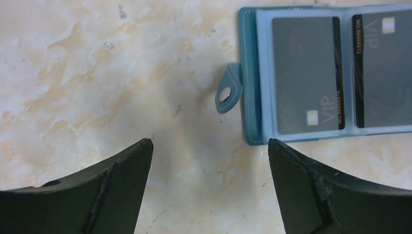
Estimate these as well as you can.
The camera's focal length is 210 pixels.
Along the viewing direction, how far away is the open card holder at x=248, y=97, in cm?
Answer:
15.6 cm
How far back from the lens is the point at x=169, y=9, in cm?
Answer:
15.6 cm
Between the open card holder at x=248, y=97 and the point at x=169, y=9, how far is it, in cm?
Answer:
8.8 cm
